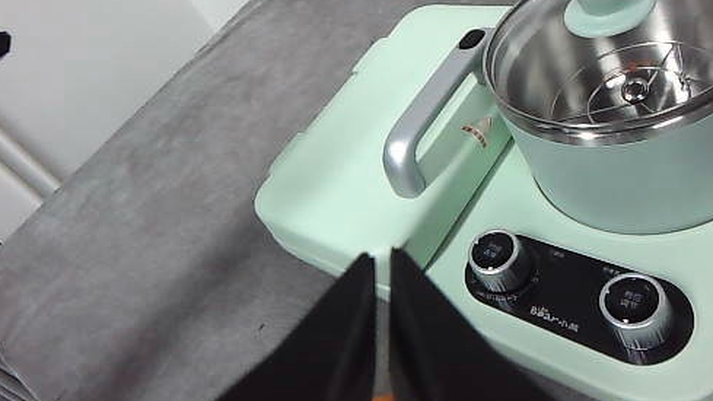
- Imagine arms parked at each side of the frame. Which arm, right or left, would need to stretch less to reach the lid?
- right
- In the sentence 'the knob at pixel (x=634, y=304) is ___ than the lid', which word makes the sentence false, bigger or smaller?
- bigger
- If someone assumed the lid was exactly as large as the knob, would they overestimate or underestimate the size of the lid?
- underestimate
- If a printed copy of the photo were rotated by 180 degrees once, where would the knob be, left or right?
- left
